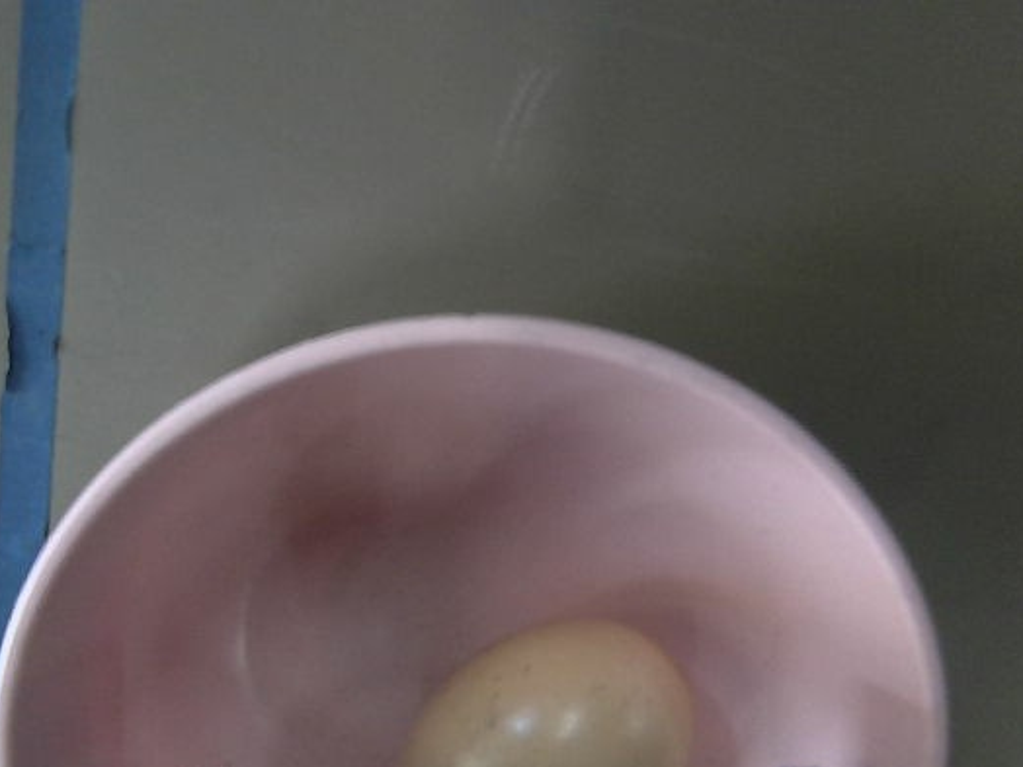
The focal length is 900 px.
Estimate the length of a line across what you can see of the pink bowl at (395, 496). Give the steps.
Real size ≈ 12.4 cm
Edge pixels: (10, 626), (928, 626)
Size in pixels = 928 - 10 = 918 px
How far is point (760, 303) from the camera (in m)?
0.165
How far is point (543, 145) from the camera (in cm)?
15.7
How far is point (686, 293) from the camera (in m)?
0.164
